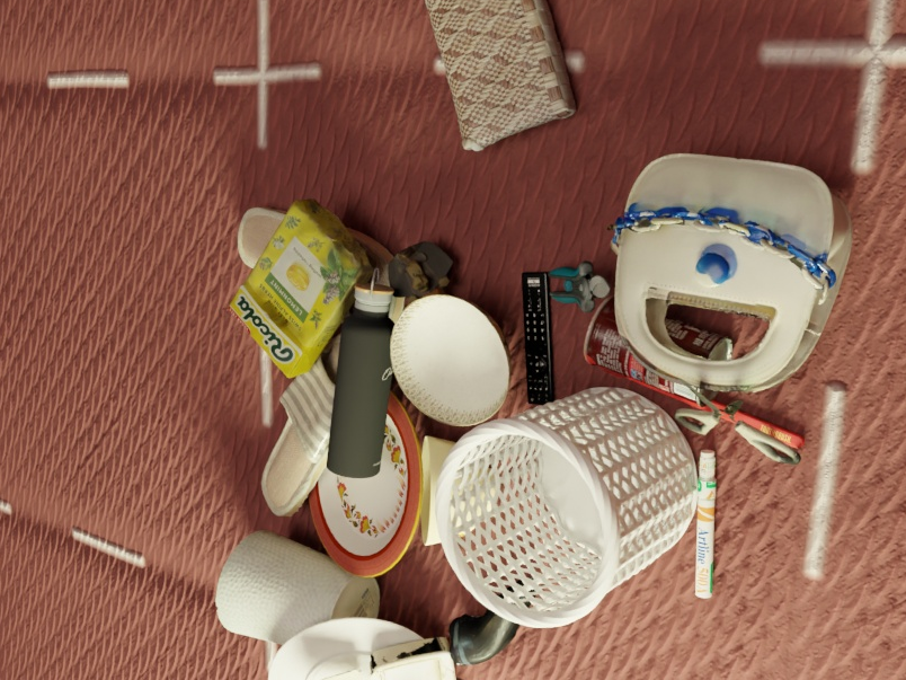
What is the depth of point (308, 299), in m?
1.155
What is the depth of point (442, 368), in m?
1.071
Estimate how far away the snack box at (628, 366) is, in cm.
97.4
